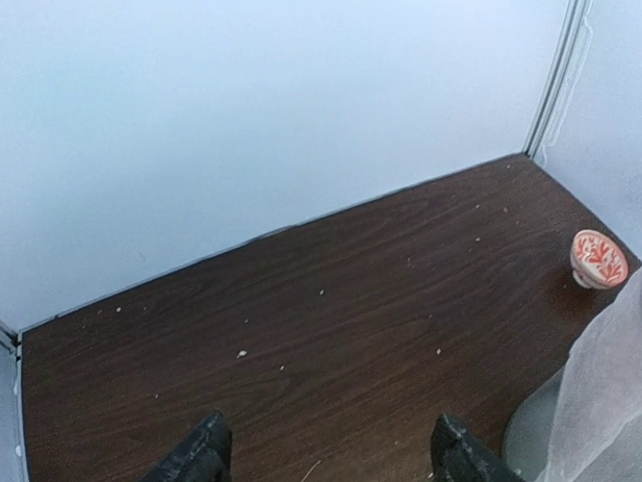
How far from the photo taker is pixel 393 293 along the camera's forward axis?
483 millimetres

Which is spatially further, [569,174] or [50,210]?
[569,174]

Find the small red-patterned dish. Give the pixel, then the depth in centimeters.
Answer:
(599, 258), 48.2 centimeters

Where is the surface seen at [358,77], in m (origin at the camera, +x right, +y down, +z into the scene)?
(0.052, -0.229, 0.453)

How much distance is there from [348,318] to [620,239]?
62.3cm

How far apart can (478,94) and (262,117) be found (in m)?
0.408

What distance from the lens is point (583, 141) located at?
2.057 feet

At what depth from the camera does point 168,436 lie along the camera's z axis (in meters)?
0.345

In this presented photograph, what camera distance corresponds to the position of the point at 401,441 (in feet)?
1.127

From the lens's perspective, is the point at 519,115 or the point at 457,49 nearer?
the point at 457,49

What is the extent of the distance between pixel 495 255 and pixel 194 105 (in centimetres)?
49.8

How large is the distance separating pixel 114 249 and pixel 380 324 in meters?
0.391

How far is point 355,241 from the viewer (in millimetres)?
549

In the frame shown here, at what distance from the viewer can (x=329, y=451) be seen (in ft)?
1.115

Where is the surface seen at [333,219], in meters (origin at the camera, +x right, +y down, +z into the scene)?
(0.021, -0.036, 0.584)

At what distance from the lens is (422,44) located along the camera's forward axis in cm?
45.4

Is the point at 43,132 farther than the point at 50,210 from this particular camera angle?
No

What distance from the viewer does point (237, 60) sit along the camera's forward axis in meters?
0.368
